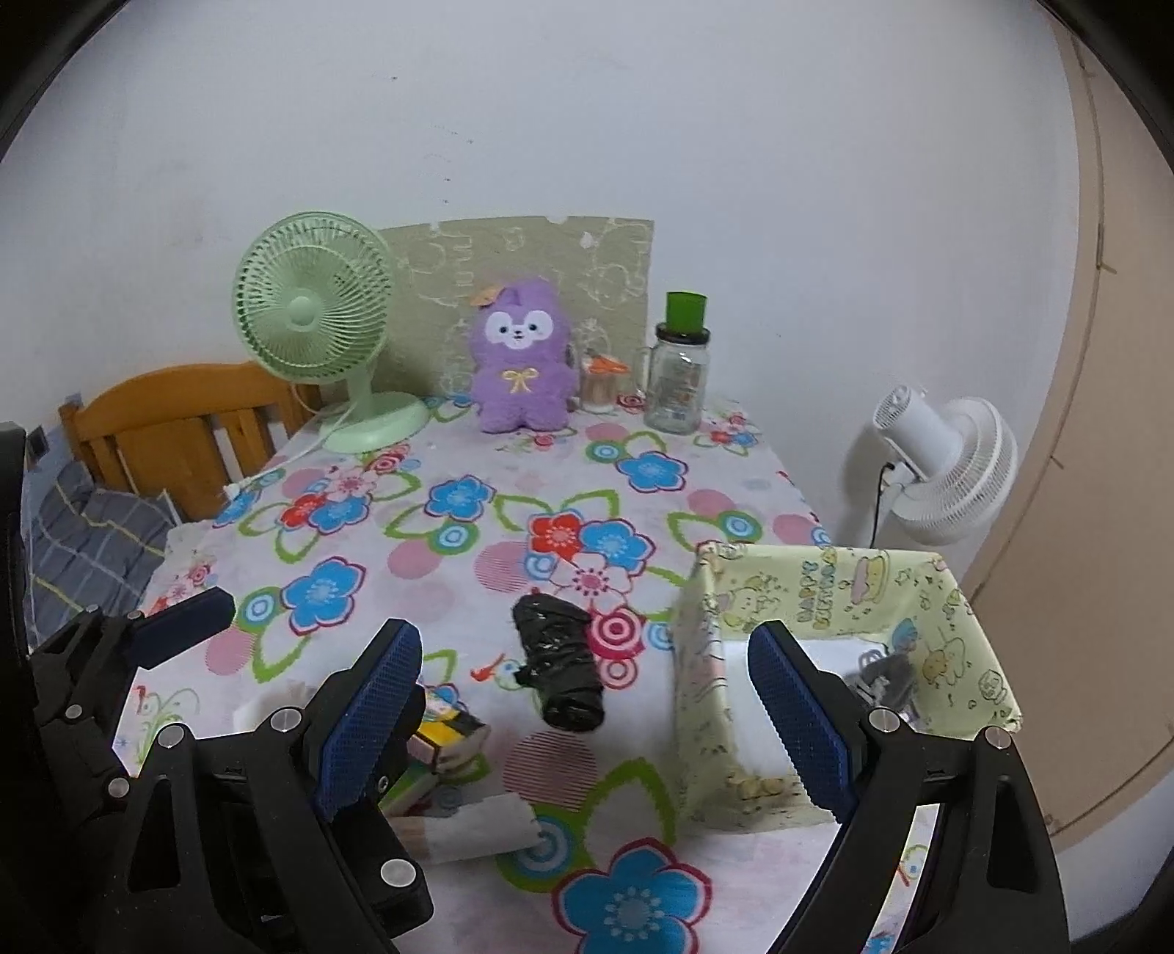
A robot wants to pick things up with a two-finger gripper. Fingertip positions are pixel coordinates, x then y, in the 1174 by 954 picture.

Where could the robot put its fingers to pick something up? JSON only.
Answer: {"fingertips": [[500, 674], [608, 669]]}

